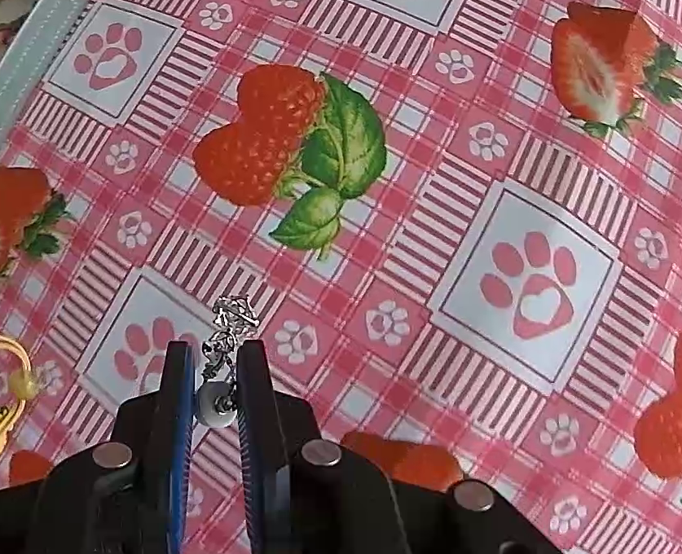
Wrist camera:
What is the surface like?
It is a pink and white checked covering printed with strawberries, raspberries and paw prints.
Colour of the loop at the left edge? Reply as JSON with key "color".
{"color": "yellow"}
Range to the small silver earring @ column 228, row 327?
In camera coordinates, the small silver earring @ column 228, row 327 has a depth of 12.8cm.
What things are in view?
A gripper holding a small shiny silver item with a round bead, a looped band with a bead, and a patterned cloth are in view.
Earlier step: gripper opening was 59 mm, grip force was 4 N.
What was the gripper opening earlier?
59 mm
